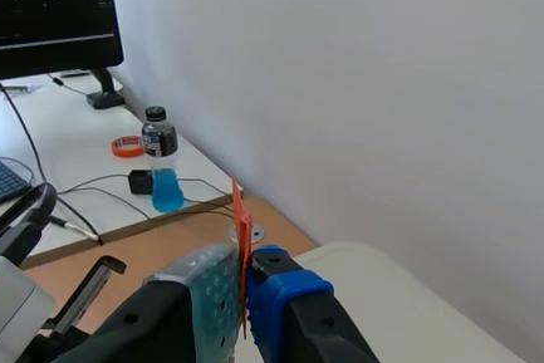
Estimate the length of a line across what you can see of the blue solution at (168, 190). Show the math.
Real size ≈ 9.3 cm
Edges: (168, 168), (168, 211)
Apparent size = 211 − 168 = 43 px
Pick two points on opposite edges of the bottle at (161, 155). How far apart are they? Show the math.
Real size ≈ 22.6 cm
Edges: (156, 107), (167, 211)
Apparent size = √((167 − 156)² + (211 − 107)²) = 105 px
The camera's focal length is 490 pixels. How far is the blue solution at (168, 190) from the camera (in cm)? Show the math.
Depth = focal length × real size / apparent size = 490 × 9.3 / 43 = 106.0 cm
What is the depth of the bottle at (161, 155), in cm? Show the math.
Depth = focal length × real size / apparent size = 490 × 22.6 / 105 = 105.5 cm
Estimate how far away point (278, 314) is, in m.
0.103
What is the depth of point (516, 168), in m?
0.587
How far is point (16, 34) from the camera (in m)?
1.171
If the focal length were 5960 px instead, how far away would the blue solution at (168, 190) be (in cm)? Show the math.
Depth = focal length × real size / apparent size = 5960 × 9.3 / 43 = 1289.0 cm
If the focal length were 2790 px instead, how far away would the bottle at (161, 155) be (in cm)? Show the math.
Depth = focal length × real size / apparent size = 2790 × 22.6 / 105 = 600.5 cm
